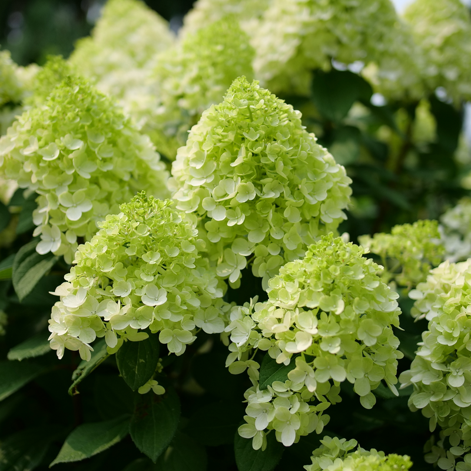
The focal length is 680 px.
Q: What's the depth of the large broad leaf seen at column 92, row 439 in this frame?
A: 0.614 m from the camera.
